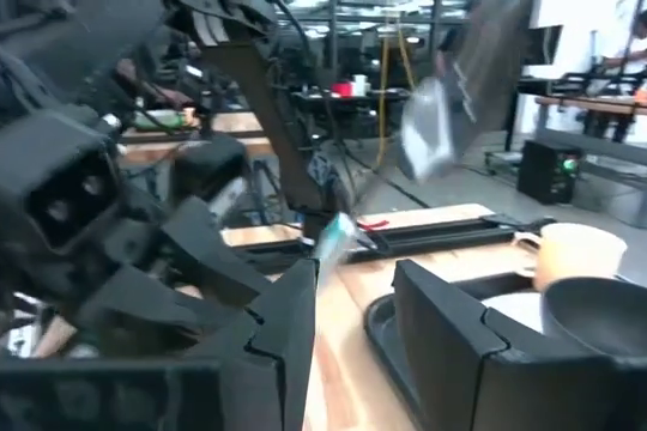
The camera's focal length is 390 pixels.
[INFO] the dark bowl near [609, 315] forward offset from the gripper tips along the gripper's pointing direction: 23.7 centimeters
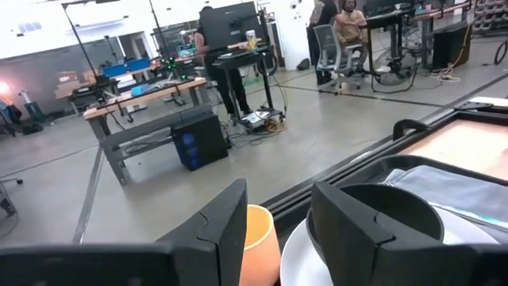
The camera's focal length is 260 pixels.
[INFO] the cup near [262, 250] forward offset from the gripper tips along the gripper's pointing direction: 14.5 centimeters
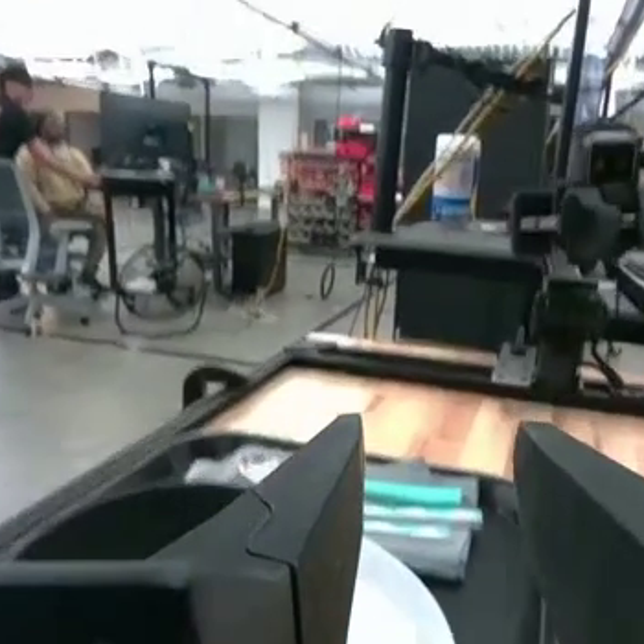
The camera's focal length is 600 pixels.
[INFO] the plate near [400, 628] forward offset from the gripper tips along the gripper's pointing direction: 16.0 centimeters
